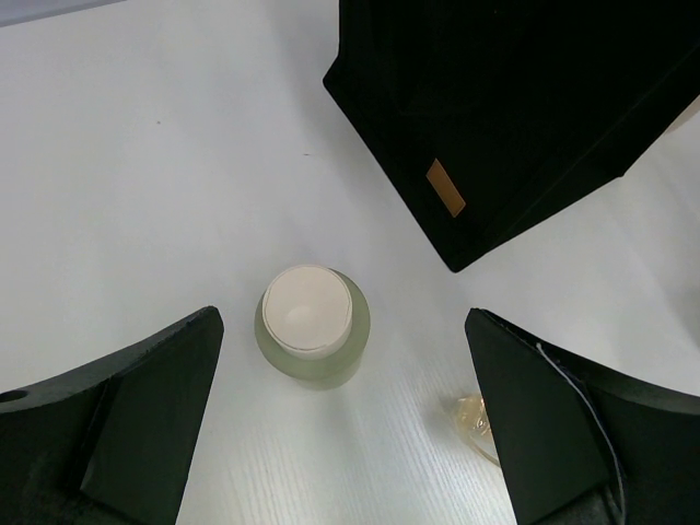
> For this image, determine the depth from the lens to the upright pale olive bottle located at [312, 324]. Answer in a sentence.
The upright pale olive bottle located at [312, 324] sits about 0.220 meters away.
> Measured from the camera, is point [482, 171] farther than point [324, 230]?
No
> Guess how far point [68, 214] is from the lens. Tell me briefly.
Depth: 0.407 meters.
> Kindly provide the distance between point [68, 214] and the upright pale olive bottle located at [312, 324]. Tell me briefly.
approx 0.325 meters
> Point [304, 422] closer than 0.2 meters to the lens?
No
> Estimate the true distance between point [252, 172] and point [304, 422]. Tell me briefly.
Close to 0.243 meters.
